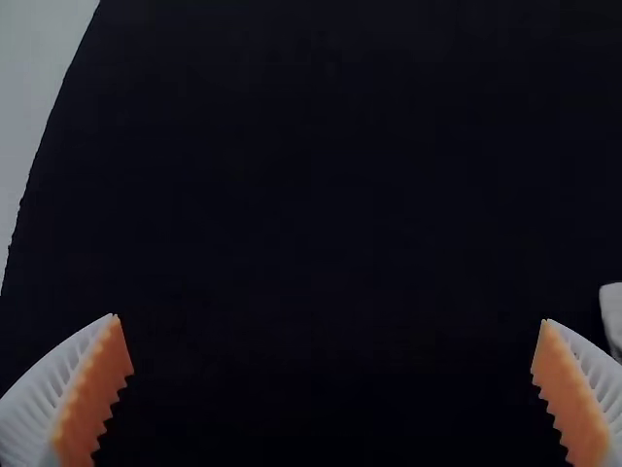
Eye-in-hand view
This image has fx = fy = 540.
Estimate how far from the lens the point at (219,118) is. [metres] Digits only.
0.328
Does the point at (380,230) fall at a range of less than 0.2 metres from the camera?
no
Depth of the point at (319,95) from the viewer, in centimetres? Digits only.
33.9
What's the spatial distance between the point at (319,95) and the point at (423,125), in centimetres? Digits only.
7.1
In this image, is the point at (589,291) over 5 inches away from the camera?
yes
